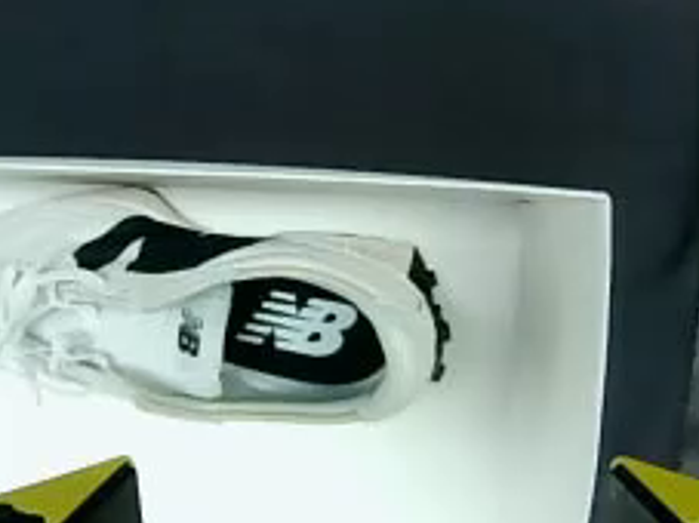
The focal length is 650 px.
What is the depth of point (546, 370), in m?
0.29
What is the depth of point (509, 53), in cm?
36.1
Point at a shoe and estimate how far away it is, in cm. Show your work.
Position in the image: (90, 293)
Edges: (170, 414), (207, 233)
Span in the image = sqrt((207 - 170)^2 + (414 - 233)^2) = 185 px
Real span: about 8.9 cm
Depth = focal length * real span / span in the image = 650 * 8.9 / 185 = 31.3 cm
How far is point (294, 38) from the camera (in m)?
0.36
